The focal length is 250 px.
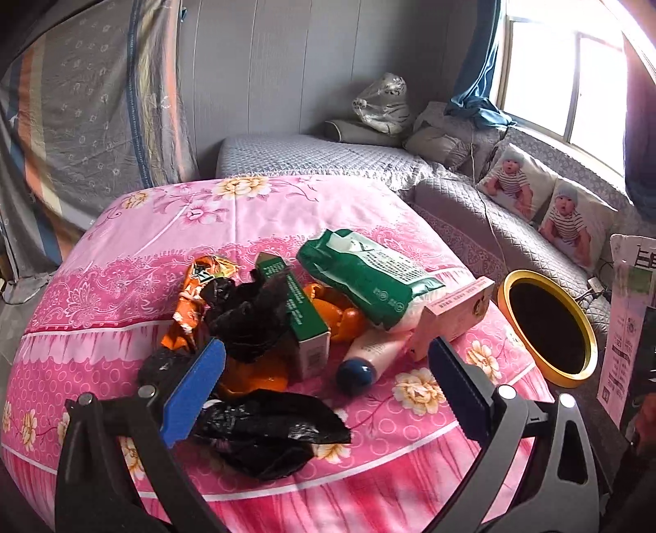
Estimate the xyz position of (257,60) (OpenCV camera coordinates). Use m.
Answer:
(-0.492, -1.435, 1.264)

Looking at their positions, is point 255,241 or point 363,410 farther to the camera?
point 255,241

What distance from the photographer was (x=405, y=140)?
1759mm

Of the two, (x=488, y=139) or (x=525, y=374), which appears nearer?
(x=525, y=374)

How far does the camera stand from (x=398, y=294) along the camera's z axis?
0.697ft

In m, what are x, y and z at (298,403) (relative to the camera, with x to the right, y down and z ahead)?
(-0.020, 0.092, 0.151)

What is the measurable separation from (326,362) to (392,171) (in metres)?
1.162

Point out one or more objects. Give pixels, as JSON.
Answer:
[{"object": "window", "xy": [574, 74]}]

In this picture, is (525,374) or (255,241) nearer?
(525,374)

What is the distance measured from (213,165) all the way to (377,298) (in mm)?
1845

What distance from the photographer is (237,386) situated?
16.5 centimetres

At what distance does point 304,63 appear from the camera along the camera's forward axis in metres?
1.400

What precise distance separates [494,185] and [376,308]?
131.9cm

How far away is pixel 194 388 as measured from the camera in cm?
7.5

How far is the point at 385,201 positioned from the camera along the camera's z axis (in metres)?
0.489

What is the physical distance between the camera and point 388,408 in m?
0.184

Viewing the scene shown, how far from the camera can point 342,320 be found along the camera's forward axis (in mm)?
215

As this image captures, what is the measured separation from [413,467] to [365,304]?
0.151 meters
